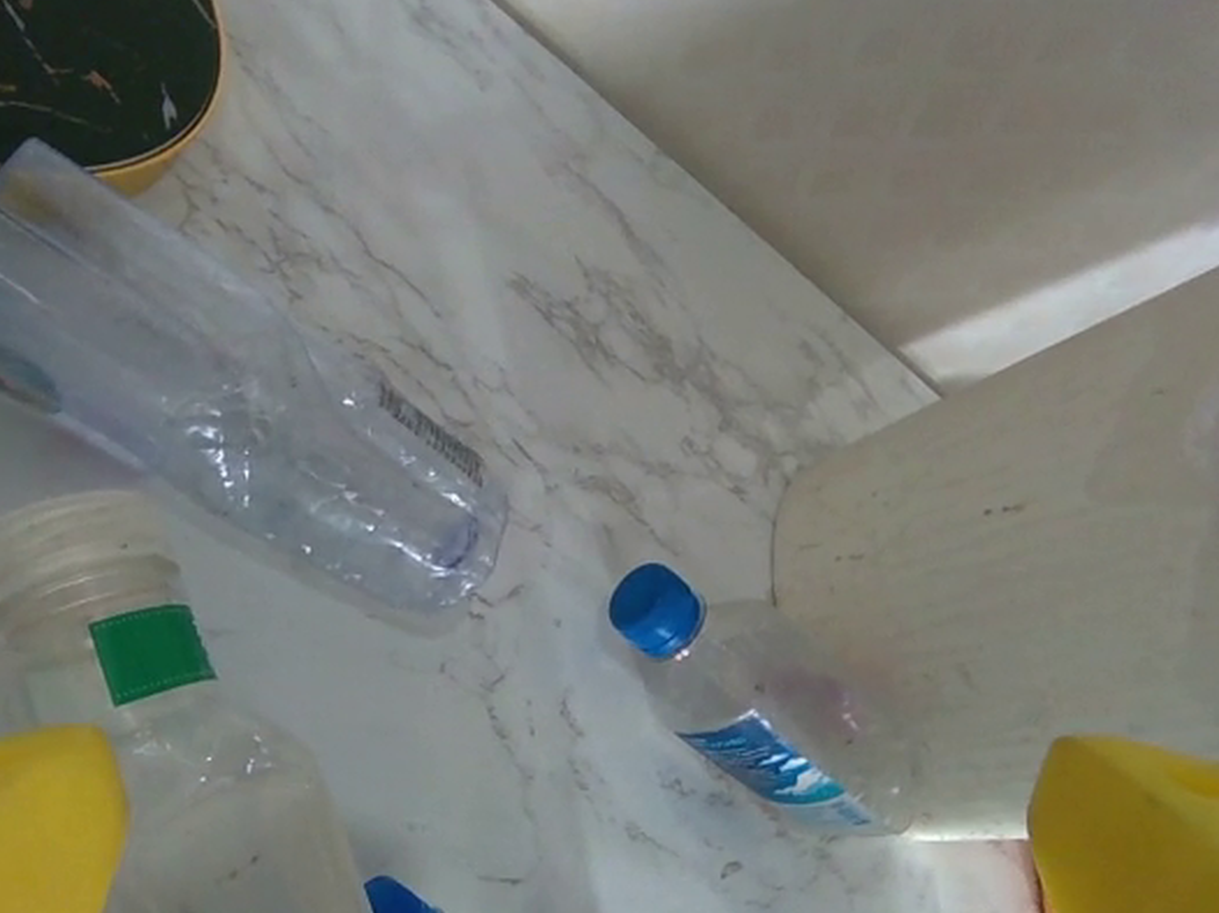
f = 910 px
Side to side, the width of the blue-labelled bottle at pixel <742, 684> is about 6.6 cm.
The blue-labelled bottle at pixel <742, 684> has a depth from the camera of 33.4 cm.
